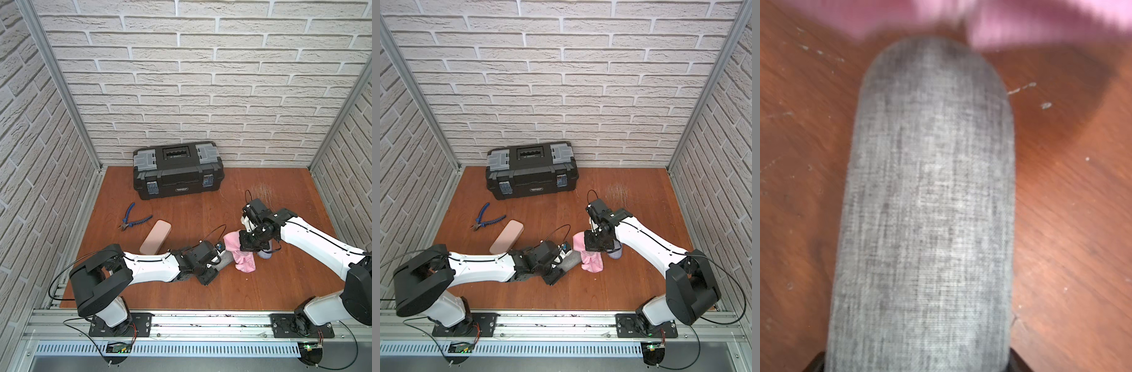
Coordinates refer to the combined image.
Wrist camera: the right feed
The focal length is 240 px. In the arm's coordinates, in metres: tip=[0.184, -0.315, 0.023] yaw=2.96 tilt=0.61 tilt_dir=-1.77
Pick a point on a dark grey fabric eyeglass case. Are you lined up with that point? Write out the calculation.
Dark grey fabric eyeglass case: at (928, 202)
Spot straight below the gripper: (919, 352)
Error right in the picture ≈ 0.002 m
Error up in the picture ≈ 0.050 m
Picture right, in the arm's axes = (cos(yaw), sin(yaw)) = (cos(2.96), sin(2.96)) = (-0.984, 0.181)
Picture up, in the arm's axes = (-sin(yaw), cos(yaw)) = (-0.181, -0.984)
Move = error right · picture right + error up · picture up = 0.002 · (-0.984, 0.181) + 0.050 · (-0.181, -0.984) = (-0.011, -0.049) m
Goal = tip + move = (0.184, -0.315) + (-0.011, -0.049) = (0.173, -0.364) m
Distance to move = √((-0.011)² + (-0.049)²) = 0.050 m
Lined up (within 0.02 m)? 0.050 ≥ 0.02, so no
